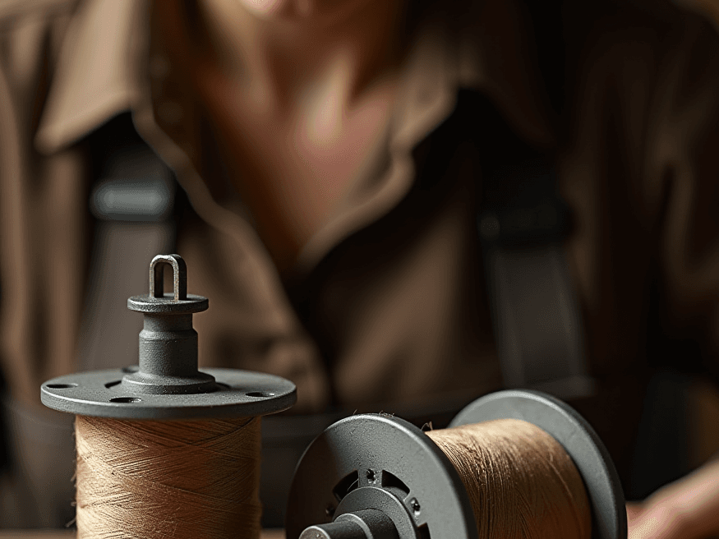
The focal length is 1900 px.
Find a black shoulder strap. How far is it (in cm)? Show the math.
Position in the image: (123, 239)
Edge pixels: (106, 368), (131, 116)
Size in the image = sqrt((131 - 106)**2 + (368 - 116)**2) = 253 px
Actual size ~ 14.8 cm
Depth = focal length * actual size / size in the image = 1900 * 14.8 / 253 = 111.1 cm
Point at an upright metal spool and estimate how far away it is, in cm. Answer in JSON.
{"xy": [168, 399], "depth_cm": 73.7}
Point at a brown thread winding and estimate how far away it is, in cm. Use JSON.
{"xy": [168, 534], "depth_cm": 74.4}
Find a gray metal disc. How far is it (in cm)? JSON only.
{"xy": [433, 529], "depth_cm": 72.5}
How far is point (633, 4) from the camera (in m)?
1.211
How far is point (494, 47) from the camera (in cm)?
113.7
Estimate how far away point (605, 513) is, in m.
0.780
